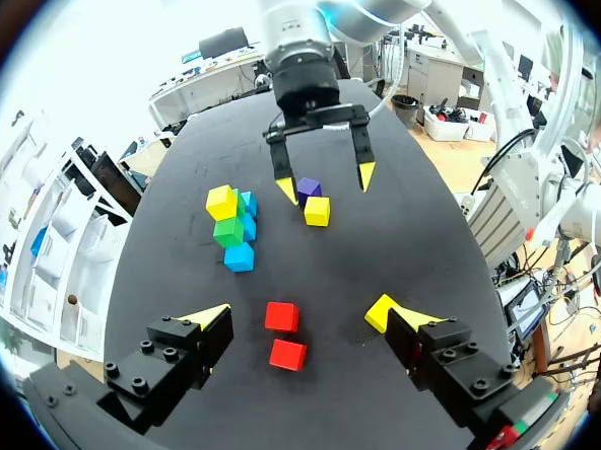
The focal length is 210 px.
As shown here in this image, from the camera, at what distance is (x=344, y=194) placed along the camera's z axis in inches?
13.22

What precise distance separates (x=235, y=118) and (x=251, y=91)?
2.038 m

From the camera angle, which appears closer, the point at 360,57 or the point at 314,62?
the point at 314,62

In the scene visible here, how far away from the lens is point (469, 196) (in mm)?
474

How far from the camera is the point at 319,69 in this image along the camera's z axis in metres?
0.174

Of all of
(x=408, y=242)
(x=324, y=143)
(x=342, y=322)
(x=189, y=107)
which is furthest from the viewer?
(x=189, y=107)

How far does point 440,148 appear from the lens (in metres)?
1.488

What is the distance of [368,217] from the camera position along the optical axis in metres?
0.303

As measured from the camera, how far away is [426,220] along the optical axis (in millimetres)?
282

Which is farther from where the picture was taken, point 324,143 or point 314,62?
point 324,143

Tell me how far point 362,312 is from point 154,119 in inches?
127.41

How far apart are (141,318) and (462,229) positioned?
544mm

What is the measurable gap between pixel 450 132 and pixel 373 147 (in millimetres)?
1714

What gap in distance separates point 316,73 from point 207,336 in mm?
225

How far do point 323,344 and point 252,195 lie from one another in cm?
24.3

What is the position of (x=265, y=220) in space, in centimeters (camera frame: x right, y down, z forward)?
(-5.5, -0.7, 33.3)

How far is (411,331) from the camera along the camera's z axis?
0.077m

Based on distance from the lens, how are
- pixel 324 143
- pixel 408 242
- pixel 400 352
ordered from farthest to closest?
pixel 324 143
pixel 408 242
pixel 400 352

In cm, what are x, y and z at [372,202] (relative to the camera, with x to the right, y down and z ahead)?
(11.1, -3.6, 31.8)

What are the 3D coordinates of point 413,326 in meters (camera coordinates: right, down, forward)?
(0.051, 0.046, 0.079)

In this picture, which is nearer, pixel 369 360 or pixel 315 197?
pixel 369 360

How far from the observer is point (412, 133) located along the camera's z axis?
5.425ft

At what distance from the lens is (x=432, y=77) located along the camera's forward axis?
1236 mm
